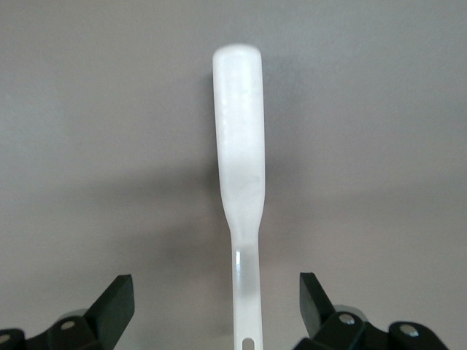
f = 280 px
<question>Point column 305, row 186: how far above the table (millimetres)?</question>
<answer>0 mm</answer>
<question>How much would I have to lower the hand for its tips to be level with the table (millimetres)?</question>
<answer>130 mm</answer>
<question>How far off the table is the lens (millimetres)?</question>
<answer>277 mm</answer>
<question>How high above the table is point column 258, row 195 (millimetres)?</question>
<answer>47 mm</answer>
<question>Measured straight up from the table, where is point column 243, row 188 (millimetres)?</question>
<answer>51 mm</answer>
